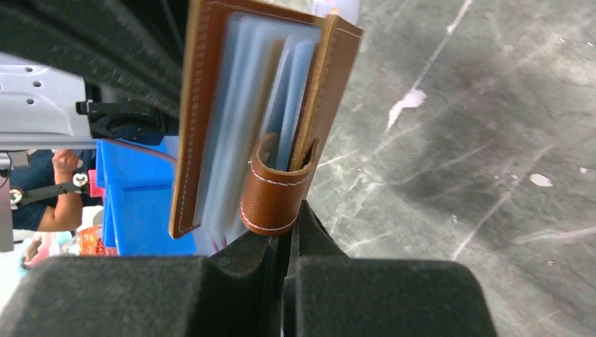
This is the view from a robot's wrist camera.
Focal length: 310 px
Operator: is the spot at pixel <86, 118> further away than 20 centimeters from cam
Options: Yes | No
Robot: Yes
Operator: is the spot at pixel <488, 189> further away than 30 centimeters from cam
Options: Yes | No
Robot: No
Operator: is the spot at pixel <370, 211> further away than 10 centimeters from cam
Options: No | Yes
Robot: Yes
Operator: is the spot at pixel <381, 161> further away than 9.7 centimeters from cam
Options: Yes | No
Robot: Yes
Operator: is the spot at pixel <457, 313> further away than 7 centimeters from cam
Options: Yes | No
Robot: No
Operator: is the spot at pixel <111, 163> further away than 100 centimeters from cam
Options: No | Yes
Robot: No
